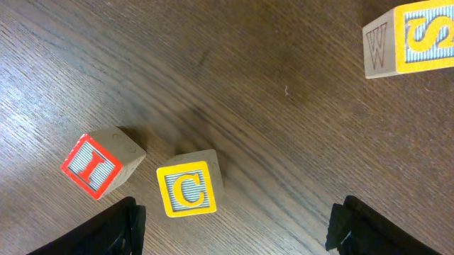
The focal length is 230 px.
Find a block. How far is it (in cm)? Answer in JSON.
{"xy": [106, 156], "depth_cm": 13.1}
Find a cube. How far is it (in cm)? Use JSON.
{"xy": [189, 179], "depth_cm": 12.4}
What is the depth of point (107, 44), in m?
0.153
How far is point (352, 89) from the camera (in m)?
0.141
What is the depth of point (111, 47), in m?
0.153
